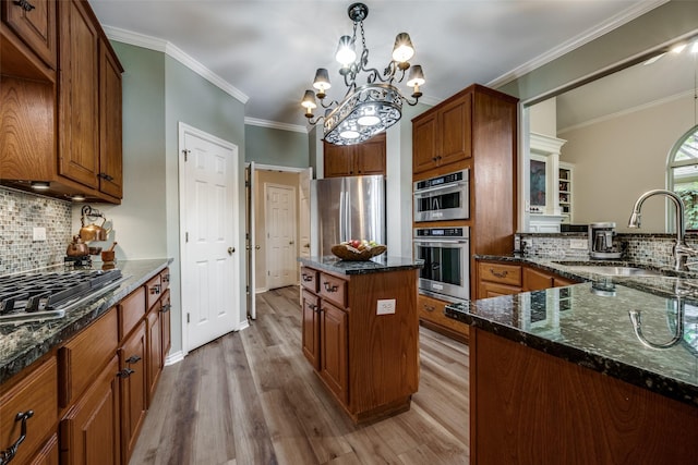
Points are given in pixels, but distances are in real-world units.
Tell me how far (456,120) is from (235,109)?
244 centimetres

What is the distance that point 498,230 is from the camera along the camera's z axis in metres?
2.76

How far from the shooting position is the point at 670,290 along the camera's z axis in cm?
102

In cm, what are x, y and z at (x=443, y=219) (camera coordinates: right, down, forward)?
(98, -14, 292)

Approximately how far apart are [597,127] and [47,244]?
6.60 metres

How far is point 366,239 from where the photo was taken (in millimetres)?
3680

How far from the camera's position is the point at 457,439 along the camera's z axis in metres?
1.51

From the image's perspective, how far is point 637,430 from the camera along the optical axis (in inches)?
18.3

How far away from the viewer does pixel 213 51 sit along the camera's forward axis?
8.31 feet

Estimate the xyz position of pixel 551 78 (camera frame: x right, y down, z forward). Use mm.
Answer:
(1923, -1461, 2658)

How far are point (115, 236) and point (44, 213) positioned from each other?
47cm

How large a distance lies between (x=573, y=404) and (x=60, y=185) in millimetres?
2251

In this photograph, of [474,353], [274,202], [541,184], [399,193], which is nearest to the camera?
[474,353]

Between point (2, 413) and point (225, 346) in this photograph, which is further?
point (225, 346)

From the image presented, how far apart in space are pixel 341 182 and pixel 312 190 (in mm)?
457

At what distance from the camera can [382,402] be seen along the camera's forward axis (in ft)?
5.53

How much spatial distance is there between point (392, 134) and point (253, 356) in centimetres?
294

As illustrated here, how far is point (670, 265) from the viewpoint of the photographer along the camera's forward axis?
1.81 metres

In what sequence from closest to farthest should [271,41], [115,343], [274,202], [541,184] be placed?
1. [115,343]
2. [271,41]
3. [541,184]
4. [274,202]

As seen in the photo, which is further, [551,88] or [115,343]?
[551,88]

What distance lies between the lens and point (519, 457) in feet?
2.12

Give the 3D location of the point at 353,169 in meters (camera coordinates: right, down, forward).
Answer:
(0.07, -0.87, 3.83)

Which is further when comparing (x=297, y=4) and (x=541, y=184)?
(x=541, y=184)
